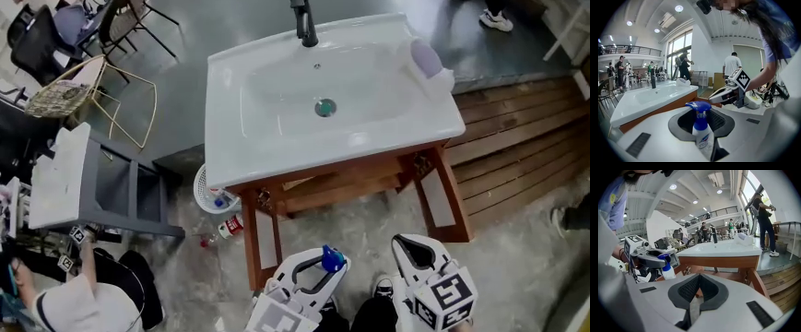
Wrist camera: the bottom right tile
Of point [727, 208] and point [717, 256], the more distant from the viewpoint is point [727, 208].
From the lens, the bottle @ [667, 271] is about 0.14 m away.
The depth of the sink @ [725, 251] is 0.24 m.
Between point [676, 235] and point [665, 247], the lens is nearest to point [665, 247].
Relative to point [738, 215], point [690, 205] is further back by 1.81 m.
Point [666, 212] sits 5.23 m from the camera.
